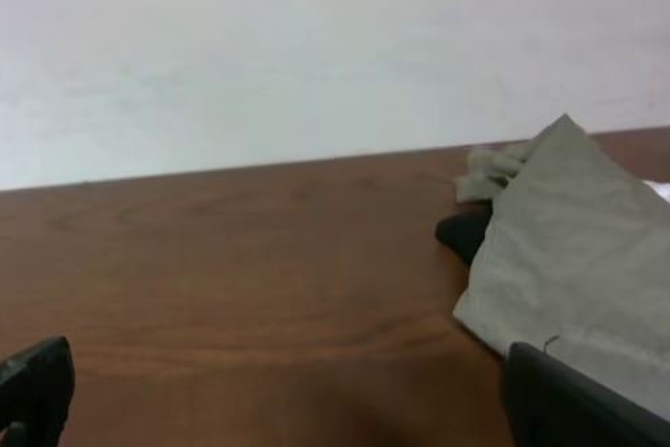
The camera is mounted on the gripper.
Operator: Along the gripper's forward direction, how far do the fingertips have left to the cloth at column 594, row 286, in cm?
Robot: 19.1 centimetres
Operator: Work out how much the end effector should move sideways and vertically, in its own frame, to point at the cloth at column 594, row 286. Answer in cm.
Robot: right: 21.9 centimetres, down: 10.4 centimetres
